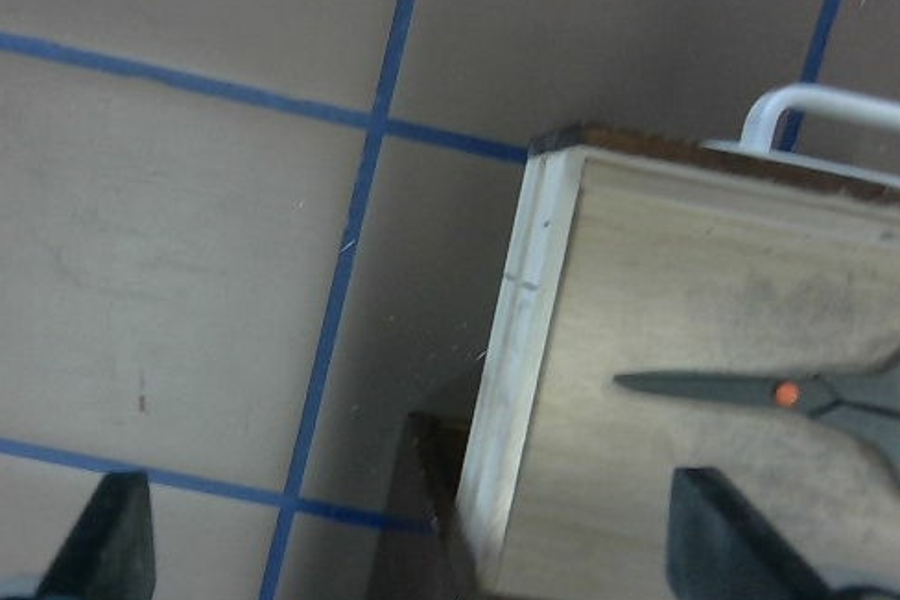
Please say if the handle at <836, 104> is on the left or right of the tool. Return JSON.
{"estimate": "right"}
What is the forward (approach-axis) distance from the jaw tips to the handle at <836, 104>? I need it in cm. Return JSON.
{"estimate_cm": 22.2}
